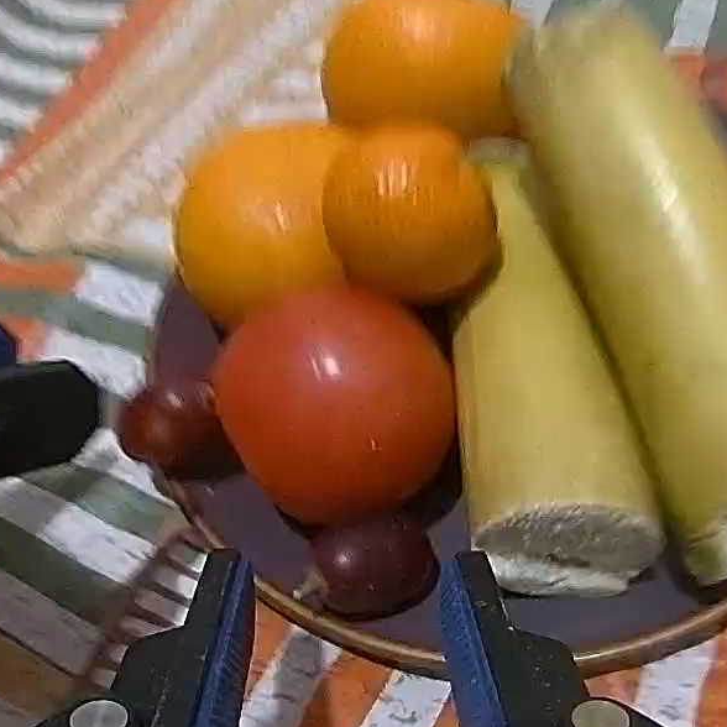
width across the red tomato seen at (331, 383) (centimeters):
5
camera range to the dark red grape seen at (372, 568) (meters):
0.14
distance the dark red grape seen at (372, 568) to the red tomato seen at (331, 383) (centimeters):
4
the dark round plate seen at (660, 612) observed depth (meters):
0.13
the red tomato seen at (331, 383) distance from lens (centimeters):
14
